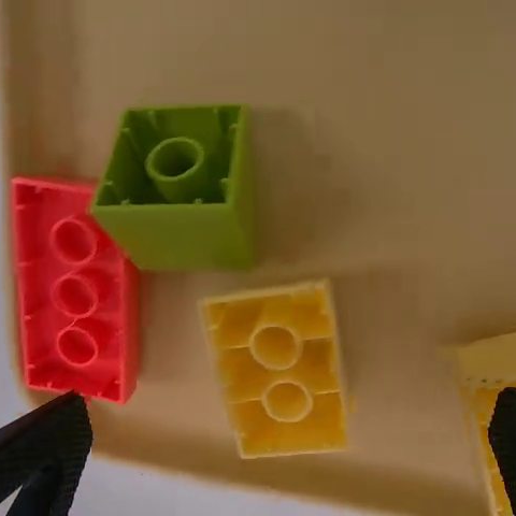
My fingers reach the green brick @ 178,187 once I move 2.7cm left, 4.5cm up and 2.6cm forward.
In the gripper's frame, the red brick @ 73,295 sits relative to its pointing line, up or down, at 0.8cm up.
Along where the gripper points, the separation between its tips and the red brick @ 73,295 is 3.9cm.
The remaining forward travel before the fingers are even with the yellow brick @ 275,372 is 1.9cm.
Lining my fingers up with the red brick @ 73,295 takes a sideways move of 6.6cm left.
